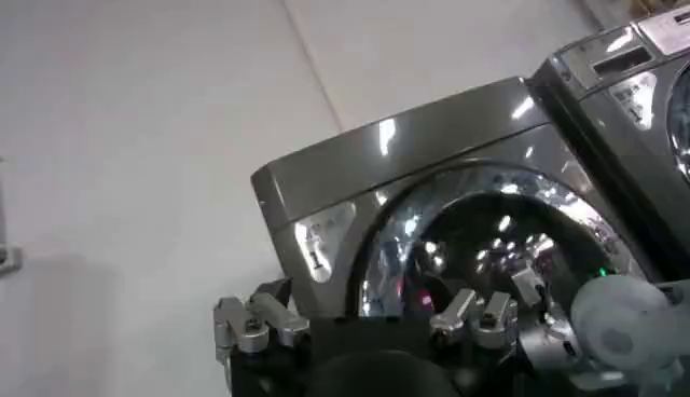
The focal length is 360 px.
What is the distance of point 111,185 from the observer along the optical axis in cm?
153.5

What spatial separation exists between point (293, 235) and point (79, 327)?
47.73 inches

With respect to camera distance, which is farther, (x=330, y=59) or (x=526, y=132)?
(x=330, y=59)

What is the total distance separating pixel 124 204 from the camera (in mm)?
1511

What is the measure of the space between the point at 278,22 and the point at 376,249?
1.706 m

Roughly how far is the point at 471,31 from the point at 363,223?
1.802 metres

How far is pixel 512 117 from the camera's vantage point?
2.580 feet

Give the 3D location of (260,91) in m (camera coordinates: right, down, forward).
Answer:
(-0.423, -0.552, 1.753)

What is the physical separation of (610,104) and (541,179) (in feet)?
0.968

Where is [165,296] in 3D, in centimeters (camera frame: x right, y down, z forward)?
(-71.4, 36.8, 140.0)

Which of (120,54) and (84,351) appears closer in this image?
(84,351)

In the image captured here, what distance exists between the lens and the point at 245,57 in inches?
71.30

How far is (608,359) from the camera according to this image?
1.326 ft

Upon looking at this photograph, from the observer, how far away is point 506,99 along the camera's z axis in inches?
31.52

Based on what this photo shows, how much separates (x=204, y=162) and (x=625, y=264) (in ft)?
5.008

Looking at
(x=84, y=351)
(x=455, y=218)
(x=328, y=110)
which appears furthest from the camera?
(x=328, y=110)

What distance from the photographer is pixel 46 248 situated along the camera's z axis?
143.1 cm

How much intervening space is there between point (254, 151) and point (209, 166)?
0.693ft

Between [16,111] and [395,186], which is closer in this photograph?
[395,186]

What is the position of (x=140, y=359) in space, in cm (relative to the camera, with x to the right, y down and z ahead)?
(-76.8, 58.5, 132.0)

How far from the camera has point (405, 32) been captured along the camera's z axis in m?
1.957

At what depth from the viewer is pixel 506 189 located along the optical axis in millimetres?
686

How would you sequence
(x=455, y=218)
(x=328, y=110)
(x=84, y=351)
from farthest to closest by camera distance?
(x=328, y=110)
(x=84, y=351)
(x=455, y=218)
